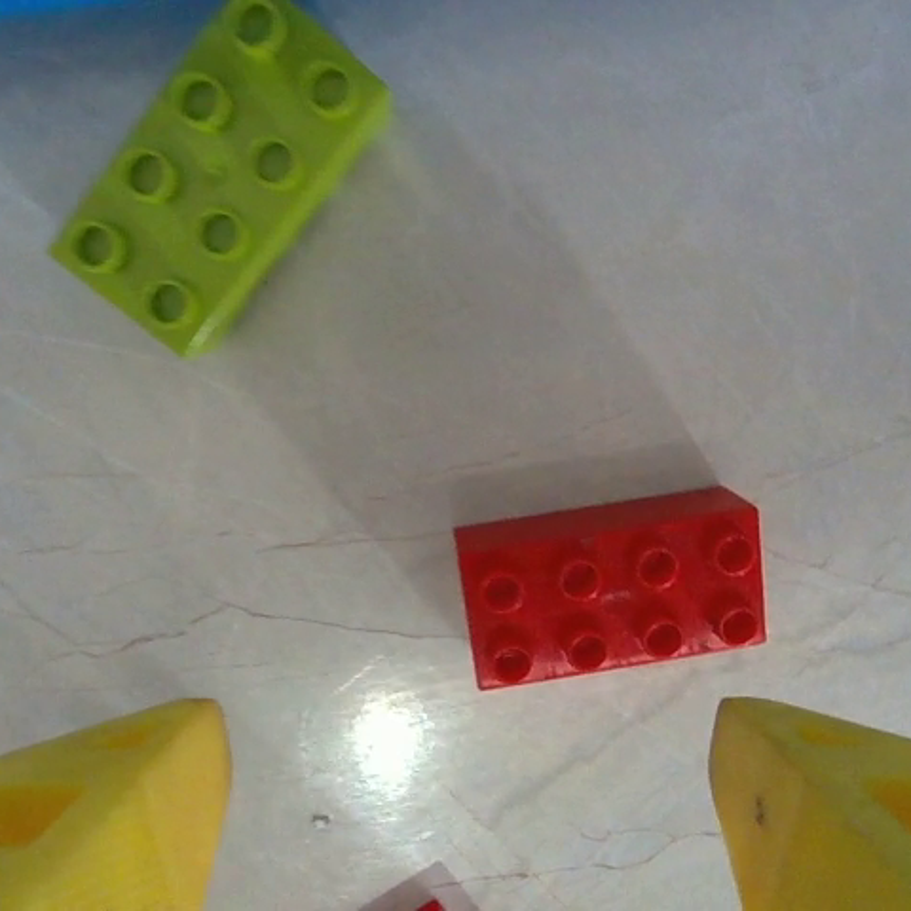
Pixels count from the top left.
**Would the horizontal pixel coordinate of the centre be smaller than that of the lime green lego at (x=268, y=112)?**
no

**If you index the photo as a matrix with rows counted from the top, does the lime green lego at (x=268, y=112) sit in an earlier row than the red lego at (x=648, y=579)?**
yes

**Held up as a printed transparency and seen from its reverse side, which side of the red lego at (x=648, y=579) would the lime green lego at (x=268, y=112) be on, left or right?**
right

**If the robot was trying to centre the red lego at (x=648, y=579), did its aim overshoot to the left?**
yes

